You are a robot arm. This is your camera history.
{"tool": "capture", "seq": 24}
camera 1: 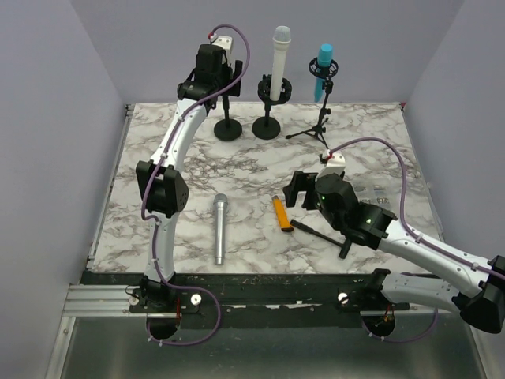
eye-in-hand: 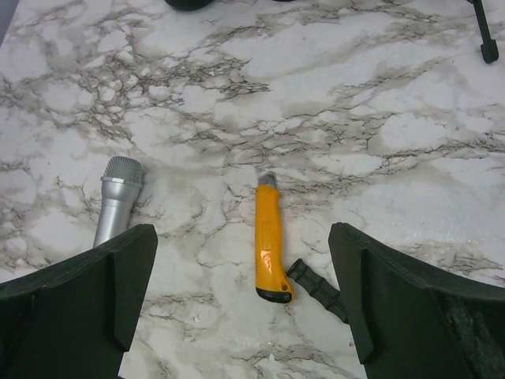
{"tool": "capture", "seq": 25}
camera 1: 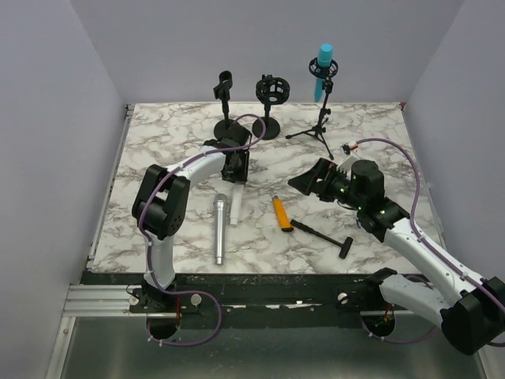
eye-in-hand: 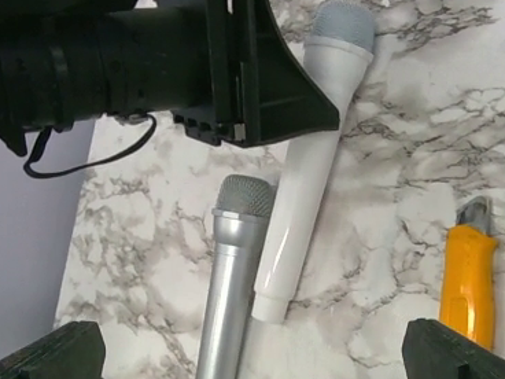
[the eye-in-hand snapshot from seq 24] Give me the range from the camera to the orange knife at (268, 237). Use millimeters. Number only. 329
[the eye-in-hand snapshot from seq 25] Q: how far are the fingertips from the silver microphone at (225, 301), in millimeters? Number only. 284
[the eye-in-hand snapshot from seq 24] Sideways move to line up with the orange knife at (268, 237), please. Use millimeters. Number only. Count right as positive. +22
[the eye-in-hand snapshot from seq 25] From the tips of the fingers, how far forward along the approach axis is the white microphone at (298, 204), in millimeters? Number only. 206
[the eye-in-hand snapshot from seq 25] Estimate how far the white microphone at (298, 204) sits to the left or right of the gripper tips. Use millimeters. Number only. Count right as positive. +26
